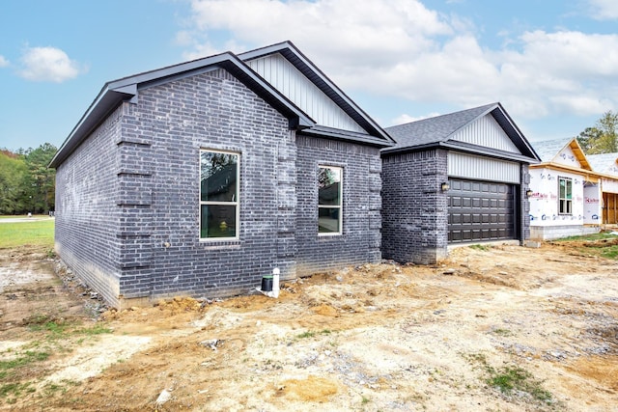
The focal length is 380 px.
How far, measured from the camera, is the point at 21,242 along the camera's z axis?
2088 cm

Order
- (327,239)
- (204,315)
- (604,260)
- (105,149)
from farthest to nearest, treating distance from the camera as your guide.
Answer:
(604,260) → (327,239) → (105,149) → (204,315)

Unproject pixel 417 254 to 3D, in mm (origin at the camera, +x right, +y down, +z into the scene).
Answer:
(3670, 1631, 12852)

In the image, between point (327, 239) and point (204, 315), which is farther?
point (327, 239)

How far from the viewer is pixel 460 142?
13.2 m

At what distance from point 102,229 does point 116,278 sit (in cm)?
161

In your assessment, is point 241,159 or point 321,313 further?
point 241,159

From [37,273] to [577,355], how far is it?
13320 mm

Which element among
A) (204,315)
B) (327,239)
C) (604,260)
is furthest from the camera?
(604,260)

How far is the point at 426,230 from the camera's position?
12617mm

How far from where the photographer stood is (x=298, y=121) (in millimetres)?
8773

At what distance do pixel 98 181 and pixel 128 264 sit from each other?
107 inches

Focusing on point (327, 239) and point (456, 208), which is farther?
point (456, 208)

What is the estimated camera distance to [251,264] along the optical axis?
8.37 m

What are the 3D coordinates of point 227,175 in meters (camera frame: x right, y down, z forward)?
(-1.74, -0.66, 8.12)

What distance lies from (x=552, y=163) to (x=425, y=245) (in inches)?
434

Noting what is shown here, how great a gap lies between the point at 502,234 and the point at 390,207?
5.77m

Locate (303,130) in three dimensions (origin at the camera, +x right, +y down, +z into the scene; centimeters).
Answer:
(-14, -197, 995)

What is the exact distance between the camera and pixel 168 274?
727 centimetres

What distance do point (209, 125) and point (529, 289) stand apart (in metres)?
8.20

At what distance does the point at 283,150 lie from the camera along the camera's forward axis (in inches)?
350

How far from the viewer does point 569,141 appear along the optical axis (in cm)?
2022

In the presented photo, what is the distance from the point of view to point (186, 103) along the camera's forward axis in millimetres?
7535
